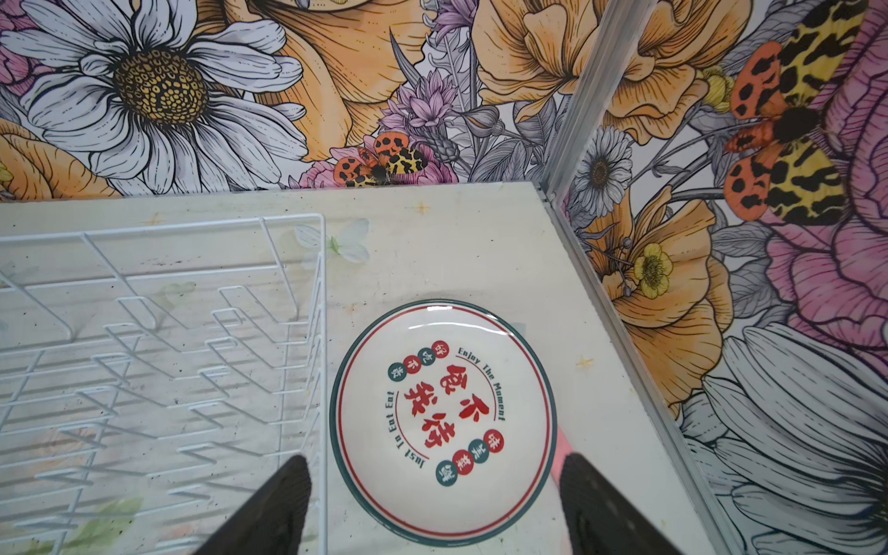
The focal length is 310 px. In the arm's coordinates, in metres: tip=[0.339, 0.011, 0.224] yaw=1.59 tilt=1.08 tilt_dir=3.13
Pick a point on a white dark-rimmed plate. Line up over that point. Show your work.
White dark-rimmed plate: pixel (442, 422)
Going straight down, the gripper lands at: (417, 507)
Offset right in the image ~ 0.021 m
Offset up in the image ~ 0.061 m
Image right, in the arm's axes = (cos(yaw), sin(yaw)) = (cos(1.59), sin(1.59)) = (-0.019, 1.000)
Image up, in the arm's axes = (-sin(yaw), cos(yaw)) = (-1.000, -0.019)
Move = offset right * image right + offset up * image up = 0.021 * (-0.019, 1.000) + 0.061 * (-1.000, -0.019) = (-0.061, 0.020) m
New position = tip + move = (0.339, 0.011) + (-0.061, 0.020) = (0.278, 0.031) m
Length of the move = sqrt((-0.061)**2 + 0.020**2) = 0.064 m
Lined up before the move (within 0.02 m)? 0.064 >= 0.02, so no
